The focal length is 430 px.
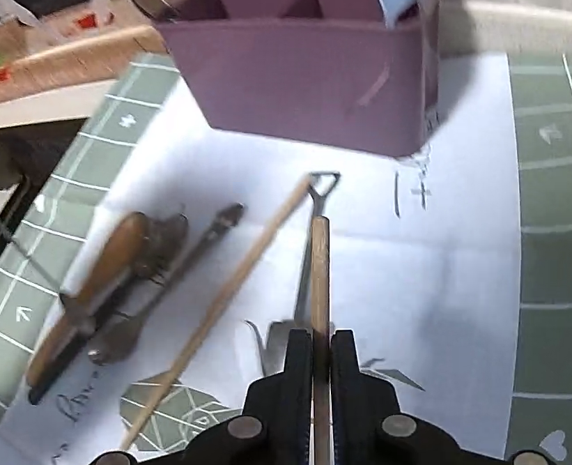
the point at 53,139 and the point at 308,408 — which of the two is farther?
the point at 53,139

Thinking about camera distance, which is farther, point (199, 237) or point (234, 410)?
point (199, 237)

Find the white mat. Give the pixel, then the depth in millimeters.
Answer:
(460,261), 223 millimeters

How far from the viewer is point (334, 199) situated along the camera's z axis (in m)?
0.272

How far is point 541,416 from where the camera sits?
0.533ft

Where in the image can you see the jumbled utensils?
(122, 283)

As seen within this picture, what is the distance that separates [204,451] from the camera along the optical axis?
72 millimetres

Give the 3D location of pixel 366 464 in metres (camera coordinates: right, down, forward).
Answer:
(0.015, 0.045, 0.073)

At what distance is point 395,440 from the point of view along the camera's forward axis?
0.245ft

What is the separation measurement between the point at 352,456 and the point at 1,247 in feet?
1.228

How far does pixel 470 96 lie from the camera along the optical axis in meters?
0.289

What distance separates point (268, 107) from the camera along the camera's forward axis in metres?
0.290

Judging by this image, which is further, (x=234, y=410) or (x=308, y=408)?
(x=234, y=410)

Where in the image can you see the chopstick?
[318,288]

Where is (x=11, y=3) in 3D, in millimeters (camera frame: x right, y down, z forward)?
(-352, -284, 400)

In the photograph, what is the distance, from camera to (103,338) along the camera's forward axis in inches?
10.01

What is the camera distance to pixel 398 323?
21.4 centimetres

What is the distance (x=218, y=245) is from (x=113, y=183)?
12.4 cm

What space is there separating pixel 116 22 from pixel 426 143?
0.348m

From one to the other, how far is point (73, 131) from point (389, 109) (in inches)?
12.98

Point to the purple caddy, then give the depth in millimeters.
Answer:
(300, 73), 250 millimeters
